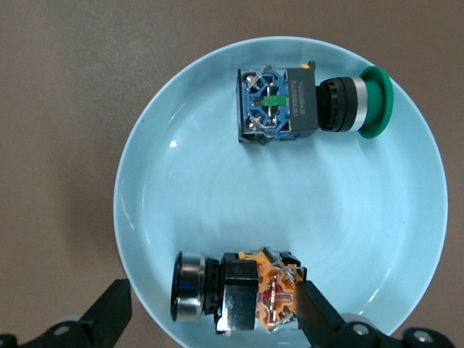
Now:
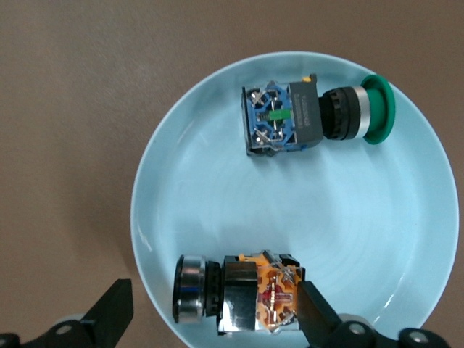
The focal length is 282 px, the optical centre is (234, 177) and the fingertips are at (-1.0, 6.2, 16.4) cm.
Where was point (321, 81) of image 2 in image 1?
[320, 69]
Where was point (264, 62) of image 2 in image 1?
[262, 46]
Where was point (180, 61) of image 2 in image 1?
[175, 39]
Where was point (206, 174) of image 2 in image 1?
[196, 159]
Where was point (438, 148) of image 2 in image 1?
[431, 146]
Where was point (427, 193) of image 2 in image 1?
[417, 191]
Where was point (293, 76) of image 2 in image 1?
[292, 62]
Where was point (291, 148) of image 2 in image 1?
[285, 136]
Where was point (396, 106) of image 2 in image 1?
[394, 100]
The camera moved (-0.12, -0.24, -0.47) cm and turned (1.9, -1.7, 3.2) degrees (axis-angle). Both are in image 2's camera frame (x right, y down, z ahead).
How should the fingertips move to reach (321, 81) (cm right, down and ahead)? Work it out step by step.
Same point in image 1: (320, 69)
Lens distortion: small
Corrected for the turn = (320, 69) rotated by (-1.9, 1.7, -3.2) degrees = (322, 74)
Parallax in y = 74 - 81 = -7 px, too small to triangulate
Depth ~ 16.4 cm
Right of the camera = (x - centre x) * depth / focal length = (321 - 234) * 16.4 / 282 = 5.1 cm
Down from the camera = (y - centre y) * depth / focal length = (81 - 177) * 16.4 / 282 = -5.6 cm
From the fingertips = (right, down, depth) - fingertips = (5.1, -5.6, 16.4) - (-1.0, 6.2, 16.4) = (6.1, -11.8, 0.0) cm
Between the fingers? no
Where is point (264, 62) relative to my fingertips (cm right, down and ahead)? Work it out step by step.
Same point in image 1: (262, 46)
Lens distortion: small
Corrected for the turn = (262, 46) rotated by (-1.9, 1.7, -3.2) degrees = (263, 55)
Parallax in y = 55 - 62 = -7 px, too small to triangulate
Depth ~ 15.6 cm
Right of the camera = (x - centre x) * depth / focal length = (264 - 234) * 15.6 / 282 = 1.7 cm
Down from the camera = (y - centre y) * depth / focal length = (62 - 177) * 15.6 / 282 = -6.4 cm
From the fingertips = (right, down, depth) - fingertips = (1.7, -6.4, 15.6) - (-1.0, 6.2, 16.4) = (2.7, -12.6, -0.8) cm
Between the fingers? no
